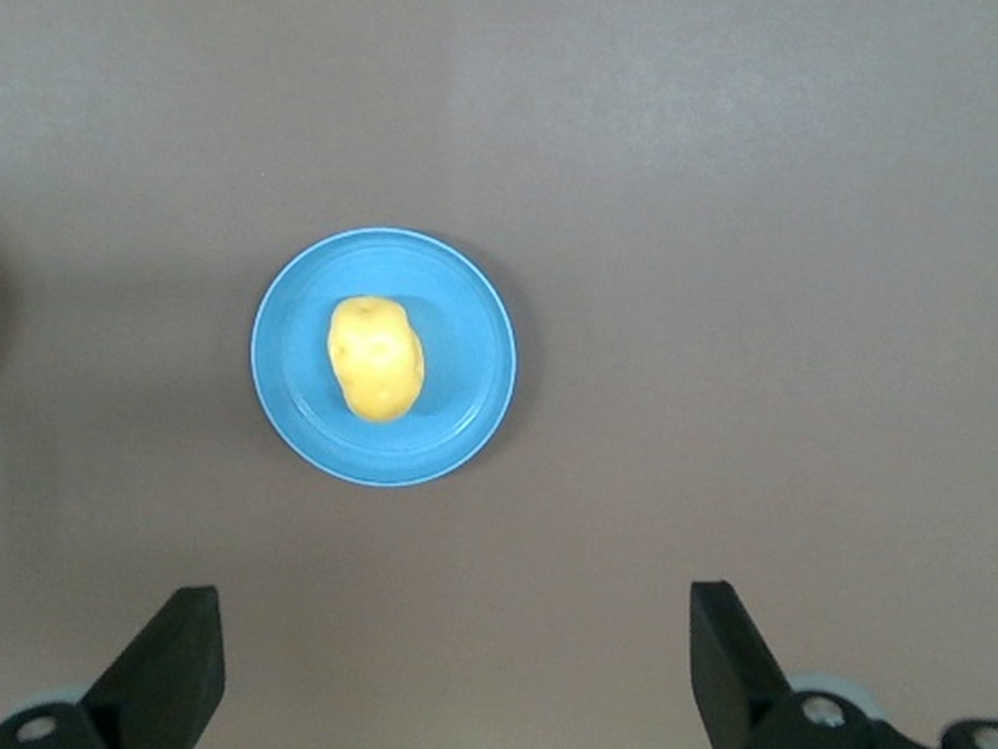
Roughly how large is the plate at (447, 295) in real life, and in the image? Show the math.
Physical size ≈ 20.0 cm
Edge pixels: (252, 357), (515, 357)
Apparent size = 515 − 252 = 263 px
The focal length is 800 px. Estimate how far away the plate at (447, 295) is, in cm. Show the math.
Distance = focal length × physical size ÷ apparent size = 800 × 20.0 ÷ 263 = 60.8 cm
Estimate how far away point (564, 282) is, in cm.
60.5
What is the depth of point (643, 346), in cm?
61.3
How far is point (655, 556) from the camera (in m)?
0.644
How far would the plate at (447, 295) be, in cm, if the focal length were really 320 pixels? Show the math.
Distance = focal length × physical size ÷ apparent size = 320 × 20.0 ÷ 263 = 24.3 cm
